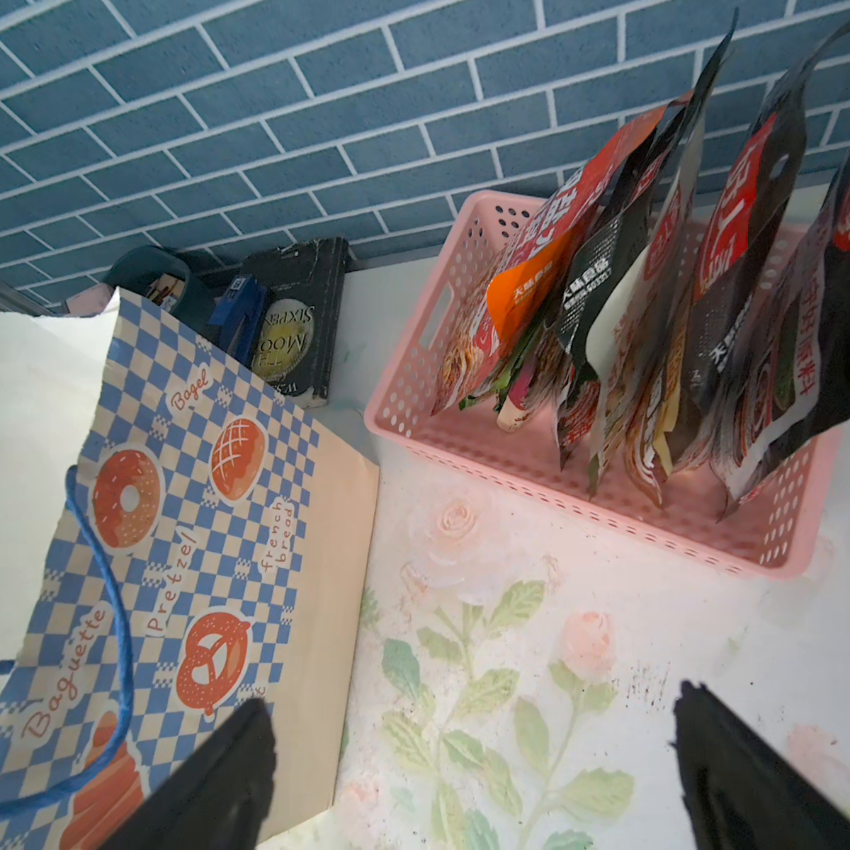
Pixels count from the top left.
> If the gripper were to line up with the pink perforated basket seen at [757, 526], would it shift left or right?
right
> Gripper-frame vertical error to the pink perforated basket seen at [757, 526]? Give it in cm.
13.8 down
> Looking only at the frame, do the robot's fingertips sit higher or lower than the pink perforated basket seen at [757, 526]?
lower
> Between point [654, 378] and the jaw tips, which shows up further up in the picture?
point [654, 378]
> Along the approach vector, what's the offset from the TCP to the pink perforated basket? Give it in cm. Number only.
25.0
